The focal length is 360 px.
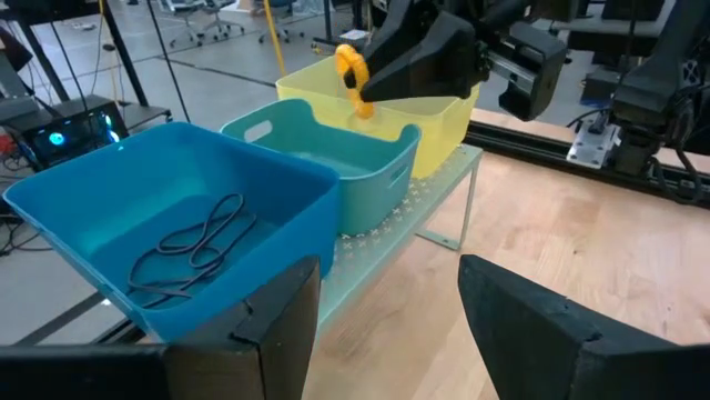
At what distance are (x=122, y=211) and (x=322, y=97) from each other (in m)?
0.194

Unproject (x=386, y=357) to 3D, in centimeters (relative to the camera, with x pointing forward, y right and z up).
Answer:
(34.2, 2.7, -14.6)

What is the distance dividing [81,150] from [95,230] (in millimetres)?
2186

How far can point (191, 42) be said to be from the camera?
4.732 m

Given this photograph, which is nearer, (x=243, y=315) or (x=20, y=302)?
(x=243, y=315)

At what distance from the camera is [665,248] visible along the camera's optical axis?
1.438 ft

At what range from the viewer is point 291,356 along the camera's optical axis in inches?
2.99

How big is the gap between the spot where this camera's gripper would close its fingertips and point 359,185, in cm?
13.0

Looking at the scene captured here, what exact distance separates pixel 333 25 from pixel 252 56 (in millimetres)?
1070

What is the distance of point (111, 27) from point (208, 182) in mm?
2796

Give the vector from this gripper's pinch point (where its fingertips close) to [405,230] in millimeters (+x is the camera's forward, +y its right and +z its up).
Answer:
(172, 27, -2)

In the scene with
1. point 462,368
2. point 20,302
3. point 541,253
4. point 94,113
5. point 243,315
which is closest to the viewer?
point 243,315

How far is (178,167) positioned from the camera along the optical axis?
1.012ft

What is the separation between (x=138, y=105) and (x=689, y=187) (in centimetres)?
332.5

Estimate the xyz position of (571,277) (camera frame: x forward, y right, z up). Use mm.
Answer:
(409, 246, -84)

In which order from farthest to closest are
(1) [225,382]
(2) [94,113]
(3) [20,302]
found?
(2) [94,113], (3) [20,302], (1) [225,382]

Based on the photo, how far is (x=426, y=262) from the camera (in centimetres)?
43.8

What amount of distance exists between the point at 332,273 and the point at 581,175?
0.505m

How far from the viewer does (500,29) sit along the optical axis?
0.225m

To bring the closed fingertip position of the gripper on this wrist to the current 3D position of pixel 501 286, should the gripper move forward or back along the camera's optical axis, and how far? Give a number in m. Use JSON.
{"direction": "back", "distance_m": 0.028}

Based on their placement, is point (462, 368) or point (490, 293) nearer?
point (490, 293)

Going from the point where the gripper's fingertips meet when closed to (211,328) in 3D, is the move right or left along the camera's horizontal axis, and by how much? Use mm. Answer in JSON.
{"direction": "left", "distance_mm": 36}

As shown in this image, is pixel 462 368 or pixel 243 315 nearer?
pixel 243 315

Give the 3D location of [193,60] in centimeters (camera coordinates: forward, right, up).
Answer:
(421.1, -194.1, 168.7)

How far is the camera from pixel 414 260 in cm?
44.1

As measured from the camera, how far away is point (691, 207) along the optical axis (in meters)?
0.500

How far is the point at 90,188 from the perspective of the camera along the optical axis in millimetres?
259
